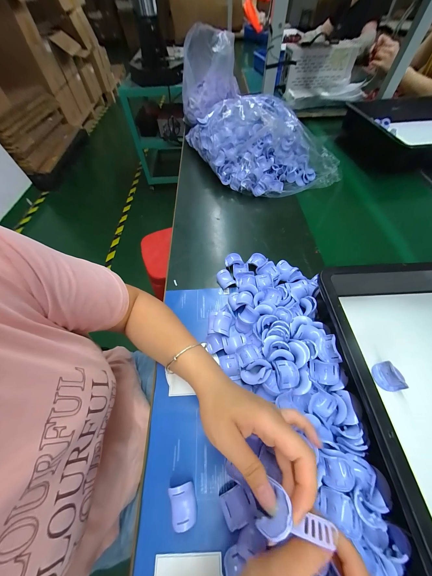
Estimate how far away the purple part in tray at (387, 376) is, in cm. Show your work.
Edges: (380, 362), (395, 392)
Actual span ≈ 4.7 cm
Span in pixels = √((395 - 380)² + (392 - 362)²) = 34 px
Focal length ≈ 200 px
Distance from the camera = focal length · actual span / span in pixels = 200 · 4.7 / 34 = 27.6 cm
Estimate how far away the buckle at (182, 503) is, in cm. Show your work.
Edges: (180, 485), (186, 531)
Actual span ≈ 5.4 cm
Span in pixels = √((186 - 180)² + (531 - 485)²) = 46 px
Distance from the camera = focal length · actual span / span in pixels = 200 · 5.4 / 46 = 23.5 cm
